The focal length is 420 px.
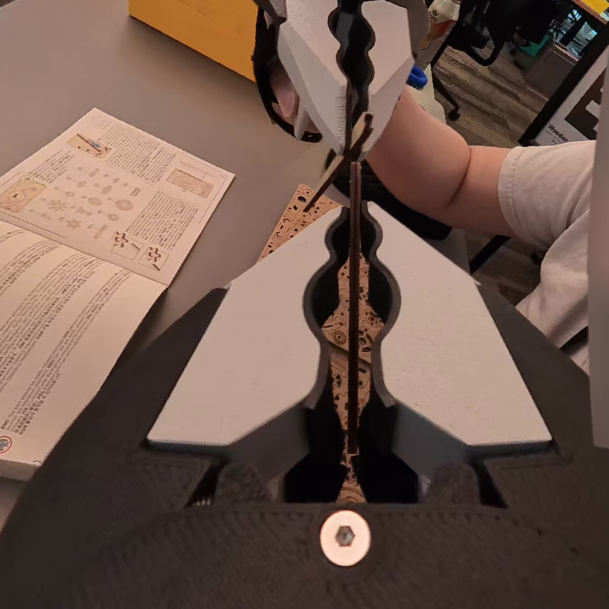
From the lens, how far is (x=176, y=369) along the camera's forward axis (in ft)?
0.27

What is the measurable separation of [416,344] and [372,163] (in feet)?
1.30

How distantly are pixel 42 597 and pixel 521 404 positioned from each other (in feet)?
0.23

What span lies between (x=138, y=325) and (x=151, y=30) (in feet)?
1.39

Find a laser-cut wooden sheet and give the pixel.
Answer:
[291, 228]

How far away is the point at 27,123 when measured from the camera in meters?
0.37

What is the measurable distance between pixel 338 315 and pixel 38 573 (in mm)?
332

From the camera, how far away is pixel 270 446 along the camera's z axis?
0.238 ft

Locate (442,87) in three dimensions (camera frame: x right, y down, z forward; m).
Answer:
(0.872, -1.371, 2.383)

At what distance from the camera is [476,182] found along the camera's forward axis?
1.429ft

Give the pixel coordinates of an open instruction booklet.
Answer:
(20, 287)

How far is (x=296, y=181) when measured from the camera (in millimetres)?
469

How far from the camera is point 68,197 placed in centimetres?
34.7

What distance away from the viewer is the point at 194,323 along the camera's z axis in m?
0.09

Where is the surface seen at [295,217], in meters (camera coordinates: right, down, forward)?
(-0.006, -0.093, 0.431)

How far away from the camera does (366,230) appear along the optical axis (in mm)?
119
